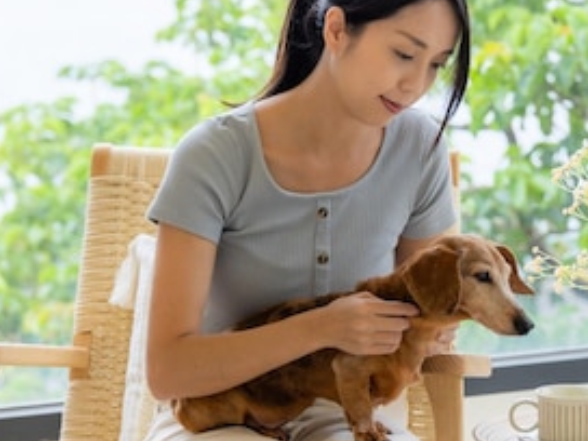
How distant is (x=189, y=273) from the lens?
2115 mm

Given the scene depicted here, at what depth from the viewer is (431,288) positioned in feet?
6.78

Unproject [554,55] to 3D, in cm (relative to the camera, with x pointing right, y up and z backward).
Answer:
(52, 33, -359)

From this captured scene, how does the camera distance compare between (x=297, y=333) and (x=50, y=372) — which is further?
(x=50, y=372)

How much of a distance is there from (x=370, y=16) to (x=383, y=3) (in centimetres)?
2

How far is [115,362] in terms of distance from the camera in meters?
2.59

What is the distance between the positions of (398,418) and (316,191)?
326 millimetres

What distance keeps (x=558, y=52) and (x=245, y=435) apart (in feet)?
5.65

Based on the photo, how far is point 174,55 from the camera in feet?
10.8

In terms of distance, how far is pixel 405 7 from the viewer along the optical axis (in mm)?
2097

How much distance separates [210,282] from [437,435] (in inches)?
13.0

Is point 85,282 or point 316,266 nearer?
point 316,266

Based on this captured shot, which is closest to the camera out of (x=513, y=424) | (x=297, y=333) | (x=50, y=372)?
(x=297, y=333)

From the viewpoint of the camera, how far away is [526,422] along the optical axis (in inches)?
123

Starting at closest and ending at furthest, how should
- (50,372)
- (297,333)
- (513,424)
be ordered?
(297,333), (513,424), (50,372)

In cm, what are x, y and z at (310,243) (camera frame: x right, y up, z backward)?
(2, -3, -219)

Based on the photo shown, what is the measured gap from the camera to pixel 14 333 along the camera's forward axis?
3.21 metres

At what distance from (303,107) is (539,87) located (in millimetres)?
1451

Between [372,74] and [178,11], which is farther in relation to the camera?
[178,11]

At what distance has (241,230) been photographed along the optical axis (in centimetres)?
218

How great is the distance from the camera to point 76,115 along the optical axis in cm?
324

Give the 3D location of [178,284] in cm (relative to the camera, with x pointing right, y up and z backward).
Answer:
(-13, -7, -211)

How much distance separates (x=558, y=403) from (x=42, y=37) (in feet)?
4.22
